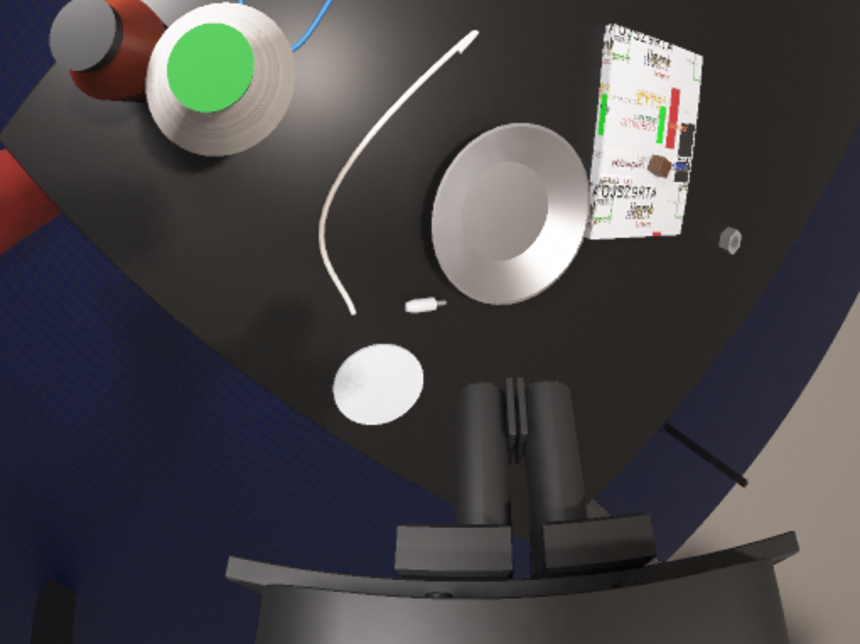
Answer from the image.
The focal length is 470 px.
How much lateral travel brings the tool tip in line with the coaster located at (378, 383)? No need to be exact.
My estimate is 9 cm left.
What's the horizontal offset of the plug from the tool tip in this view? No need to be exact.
Approximately 5 cm left.
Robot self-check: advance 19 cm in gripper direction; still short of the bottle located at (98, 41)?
nope
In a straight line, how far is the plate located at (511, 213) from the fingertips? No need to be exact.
I estimate 30 cm.
